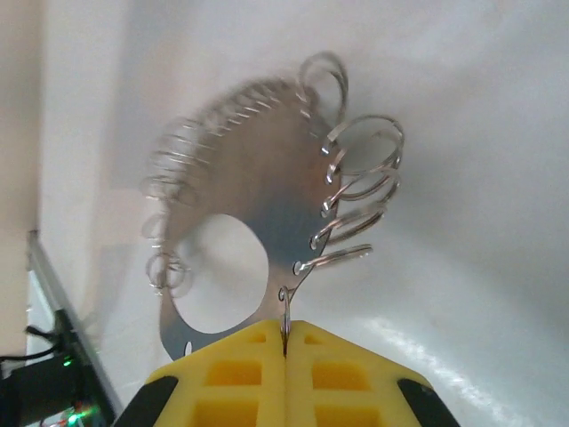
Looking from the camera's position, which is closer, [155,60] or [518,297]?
[518,297]

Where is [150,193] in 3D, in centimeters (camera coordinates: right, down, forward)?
(-10.1, -1.5, 26.7)

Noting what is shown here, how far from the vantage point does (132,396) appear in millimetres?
316

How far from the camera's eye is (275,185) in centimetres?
16.4

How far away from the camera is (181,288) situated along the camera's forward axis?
0.240 metres

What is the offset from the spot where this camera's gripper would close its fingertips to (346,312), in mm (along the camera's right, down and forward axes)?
(25, 8, 52)

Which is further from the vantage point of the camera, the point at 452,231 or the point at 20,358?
the point at 20,358

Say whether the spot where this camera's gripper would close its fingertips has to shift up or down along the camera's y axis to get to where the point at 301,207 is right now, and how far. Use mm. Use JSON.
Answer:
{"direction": "up", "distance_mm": 36}

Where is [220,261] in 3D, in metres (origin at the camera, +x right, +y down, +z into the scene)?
(-0.036, 0.029, 0.206)

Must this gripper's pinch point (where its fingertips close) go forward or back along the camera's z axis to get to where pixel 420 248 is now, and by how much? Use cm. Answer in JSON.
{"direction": "forward", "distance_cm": 2.9}

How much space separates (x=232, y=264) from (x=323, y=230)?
7.6 centimetres

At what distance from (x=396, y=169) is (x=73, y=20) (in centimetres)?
42.1

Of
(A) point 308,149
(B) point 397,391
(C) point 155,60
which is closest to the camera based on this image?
(B) point 397,391

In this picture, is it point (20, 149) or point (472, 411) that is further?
point (20, 149)

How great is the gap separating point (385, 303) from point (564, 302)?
0.180 feet

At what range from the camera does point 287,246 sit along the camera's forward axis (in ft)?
0.521

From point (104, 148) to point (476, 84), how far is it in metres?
0.321

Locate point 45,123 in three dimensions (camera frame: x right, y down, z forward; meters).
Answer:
(-0.336, -0.128, 0.491)

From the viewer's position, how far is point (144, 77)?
265 millimetres

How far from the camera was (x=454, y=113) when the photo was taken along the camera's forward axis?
11.3 cm

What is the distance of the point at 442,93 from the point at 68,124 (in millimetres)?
431

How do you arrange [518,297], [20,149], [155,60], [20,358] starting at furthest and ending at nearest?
[20,149] > [20,358] > [155,60] > [518,297]

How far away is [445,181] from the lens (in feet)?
0.379

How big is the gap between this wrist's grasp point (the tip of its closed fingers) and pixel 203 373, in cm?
3.3

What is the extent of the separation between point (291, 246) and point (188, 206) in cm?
9.3

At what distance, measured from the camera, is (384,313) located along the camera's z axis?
133mm

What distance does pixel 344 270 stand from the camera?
0.145 meters
